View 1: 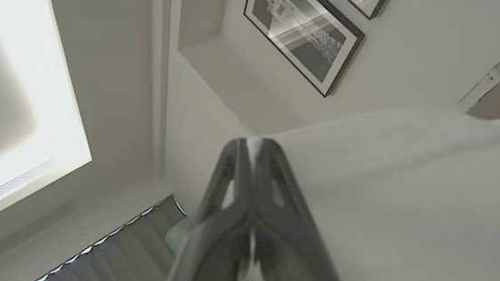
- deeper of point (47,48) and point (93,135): point (93,135)
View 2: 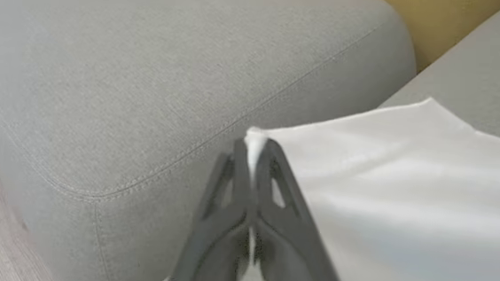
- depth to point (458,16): 2 ft
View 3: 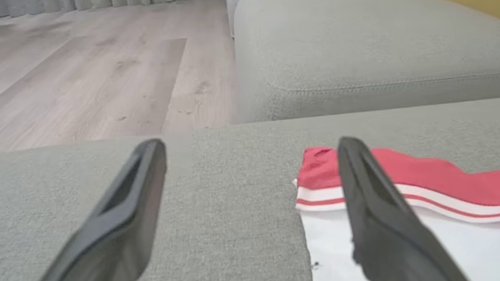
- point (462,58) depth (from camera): 2 ft
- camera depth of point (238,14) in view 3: 4 ft
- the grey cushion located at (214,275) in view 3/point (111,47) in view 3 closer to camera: the grey cushion located at (214,275) in view 3
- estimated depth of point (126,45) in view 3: 8 ft
